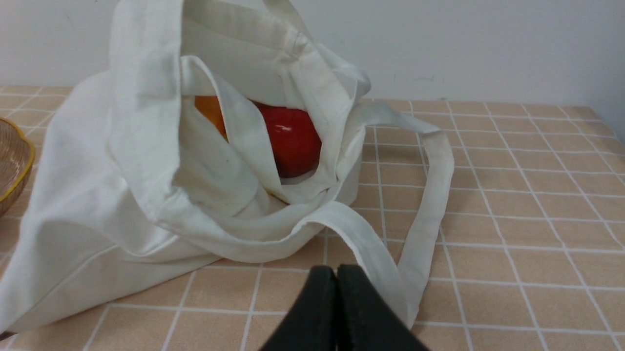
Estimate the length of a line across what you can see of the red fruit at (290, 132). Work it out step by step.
Real size: about 6.3 cm
Edge pixels: (281, 107), (305, 172)
Size in the image = sqrt((305 - 281)^2 + (172 - 107)^2) = 69 px
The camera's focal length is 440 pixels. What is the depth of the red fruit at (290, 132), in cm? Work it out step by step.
Distance = focal length * real size / size in the image = 440 * 6.3 / 69 = 40.2 cm
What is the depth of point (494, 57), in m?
0.574
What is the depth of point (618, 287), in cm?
34.8
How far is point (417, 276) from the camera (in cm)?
34.0
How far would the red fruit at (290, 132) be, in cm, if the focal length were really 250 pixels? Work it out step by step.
Distance = focal length * real size / size in the image = 250 * 6.3 / 69 = 22.8 cm
